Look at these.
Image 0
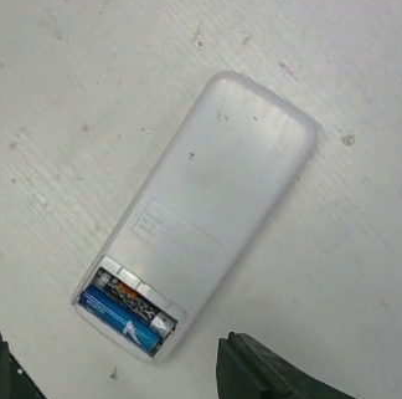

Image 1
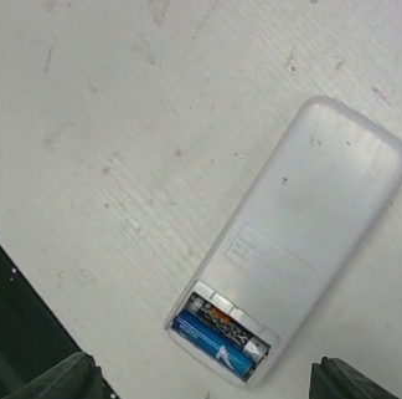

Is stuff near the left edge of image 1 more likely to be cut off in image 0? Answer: Yes.
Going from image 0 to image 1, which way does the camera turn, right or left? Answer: Left.
